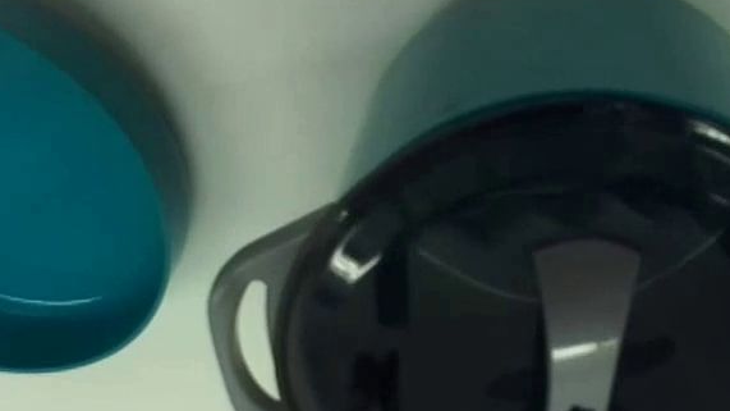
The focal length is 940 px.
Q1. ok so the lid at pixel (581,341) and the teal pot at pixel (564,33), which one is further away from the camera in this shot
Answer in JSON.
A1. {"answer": "teal pot"}

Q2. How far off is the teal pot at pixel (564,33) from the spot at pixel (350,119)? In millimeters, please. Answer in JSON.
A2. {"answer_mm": 86}

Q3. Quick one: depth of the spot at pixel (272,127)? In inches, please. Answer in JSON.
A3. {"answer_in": 10.3}

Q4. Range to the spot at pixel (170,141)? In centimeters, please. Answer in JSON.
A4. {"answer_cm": 25.9}

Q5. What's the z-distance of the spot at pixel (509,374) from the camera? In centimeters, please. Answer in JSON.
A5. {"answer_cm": 18.2}

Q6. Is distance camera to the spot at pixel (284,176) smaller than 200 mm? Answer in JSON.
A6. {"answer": false}

